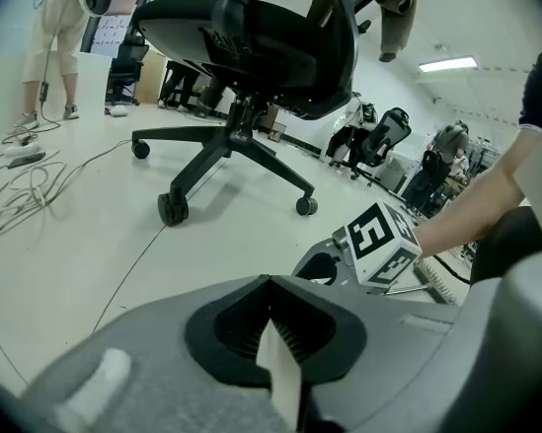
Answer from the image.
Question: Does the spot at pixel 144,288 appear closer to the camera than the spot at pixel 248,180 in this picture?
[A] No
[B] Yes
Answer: [B] Yes

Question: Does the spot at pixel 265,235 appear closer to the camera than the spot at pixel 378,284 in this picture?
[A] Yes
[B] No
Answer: [B] No

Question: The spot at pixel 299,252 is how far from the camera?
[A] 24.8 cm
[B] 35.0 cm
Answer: [B] 35.0 cm

